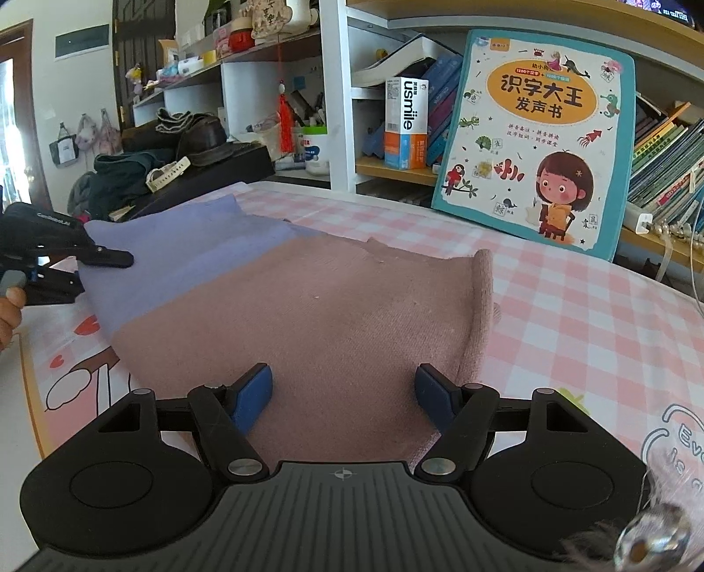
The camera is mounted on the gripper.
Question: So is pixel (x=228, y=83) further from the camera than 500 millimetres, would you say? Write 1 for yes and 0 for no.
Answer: 1

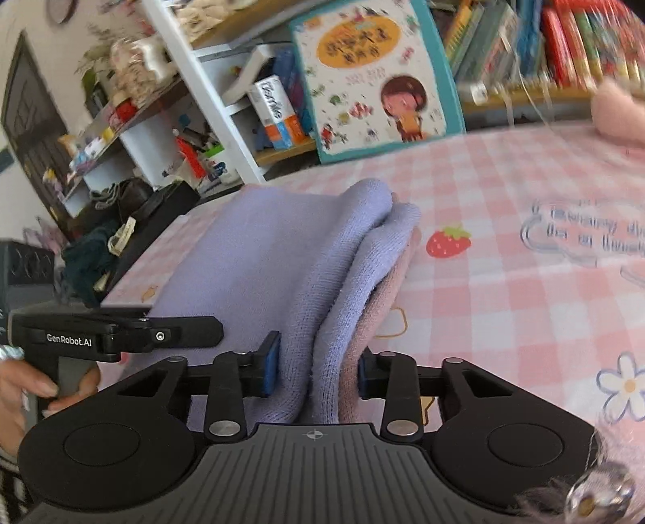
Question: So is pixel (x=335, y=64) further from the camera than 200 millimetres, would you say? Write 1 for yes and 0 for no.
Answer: 1

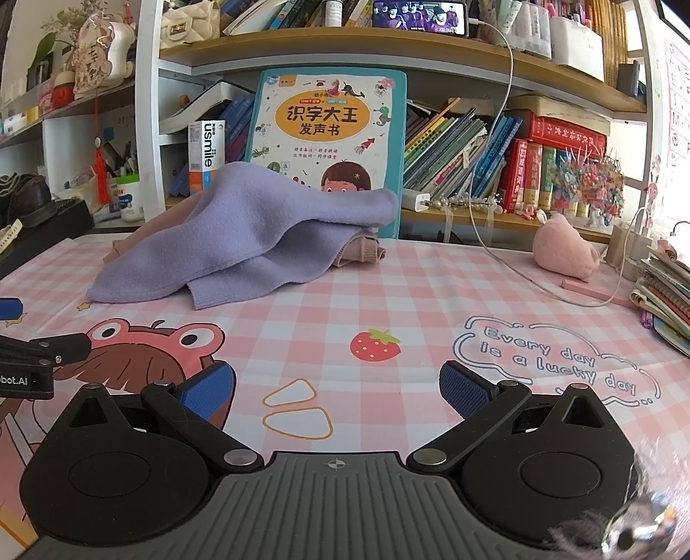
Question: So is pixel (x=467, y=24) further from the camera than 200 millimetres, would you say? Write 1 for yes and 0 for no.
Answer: 1

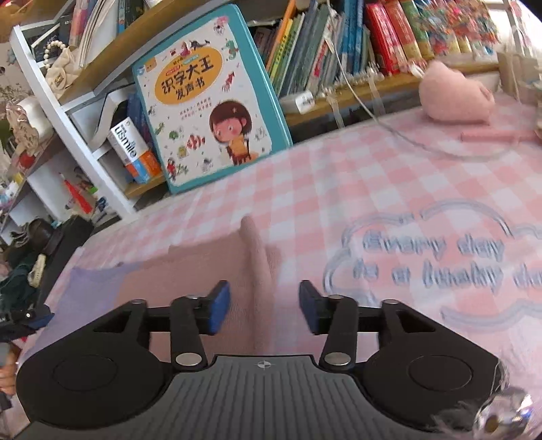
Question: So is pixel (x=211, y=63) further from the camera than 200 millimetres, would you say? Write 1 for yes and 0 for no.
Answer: 1

